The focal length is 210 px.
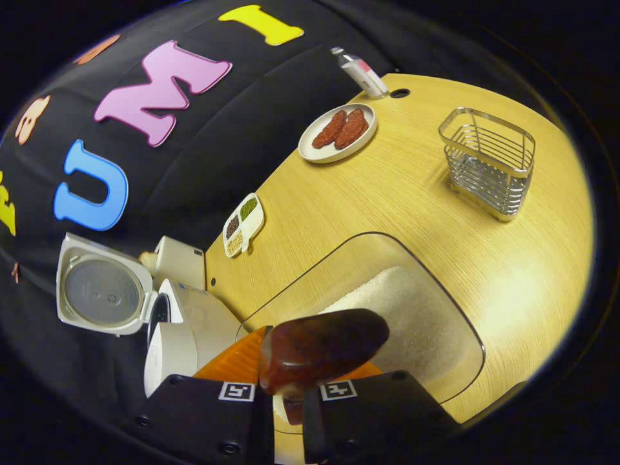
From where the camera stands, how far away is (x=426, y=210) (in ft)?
0.773

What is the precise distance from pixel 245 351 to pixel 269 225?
0.372 metres

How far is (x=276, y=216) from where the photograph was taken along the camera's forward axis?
0.447 metres

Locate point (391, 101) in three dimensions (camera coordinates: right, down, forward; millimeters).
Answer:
(200, -342, 362)

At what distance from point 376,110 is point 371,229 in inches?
13.39

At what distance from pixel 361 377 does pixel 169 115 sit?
2.236 feet

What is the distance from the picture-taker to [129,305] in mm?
300

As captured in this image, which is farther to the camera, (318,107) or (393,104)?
(318,107)

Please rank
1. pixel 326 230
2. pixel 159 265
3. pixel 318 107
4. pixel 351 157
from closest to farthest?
1. pixel 326 230
2. pixel 351 157
3. pixel 159 265
4. pixel 318 107

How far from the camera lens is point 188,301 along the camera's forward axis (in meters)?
0.270

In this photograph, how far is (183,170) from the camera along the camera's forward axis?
1.669 feet

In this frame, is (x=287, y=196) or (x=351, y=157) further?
(x=287, y=196)

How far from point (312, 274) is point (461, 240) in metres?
0.217

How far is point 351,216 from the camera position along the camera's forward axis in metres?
0.314

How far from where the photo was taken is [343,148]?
38.8 centimetres

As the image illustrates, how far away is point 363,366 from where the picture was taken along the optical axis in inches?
3.15

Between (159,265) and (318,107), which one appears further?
(318,107)

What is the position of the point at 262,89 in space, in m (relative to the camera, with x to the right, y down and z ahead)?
(-0.120, -0.478, 0.456)

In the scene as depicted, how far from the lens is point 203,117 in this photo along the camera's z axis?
440 millimetres

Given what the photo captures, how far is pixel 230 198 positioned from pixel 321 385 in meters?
0.663

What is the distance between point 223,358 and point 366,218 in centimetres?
26.6

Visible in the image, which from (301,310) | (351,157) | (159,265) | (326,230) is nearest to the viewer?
(301,310)

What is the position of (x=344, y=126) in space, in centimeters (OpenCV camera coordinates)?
(8.5, -26.9, 40.9)
